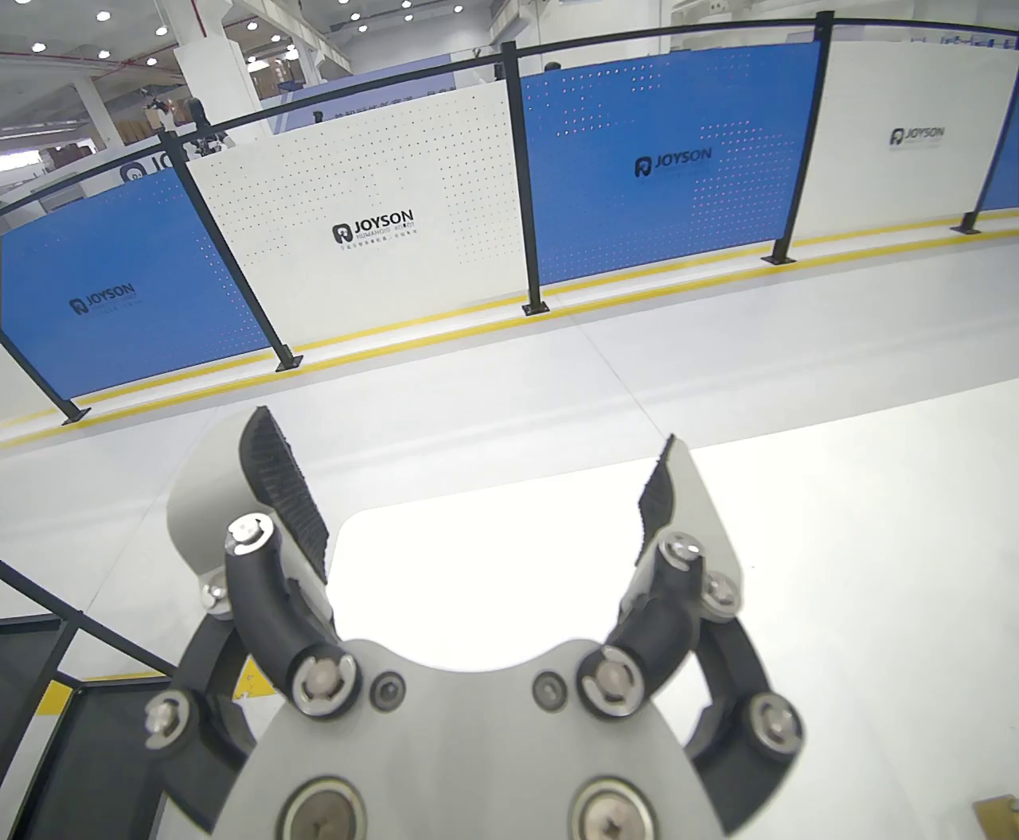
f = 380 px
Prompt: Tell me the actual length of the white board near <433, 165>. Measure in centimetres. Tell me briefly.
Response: The estimated length of the white board near <433, 165> is 137.7 cm.

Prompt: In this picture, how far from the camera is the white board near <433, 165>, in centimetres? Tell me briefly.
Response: The estimated depth of the white board near <433, 165> from the camera is 165.3 cm.

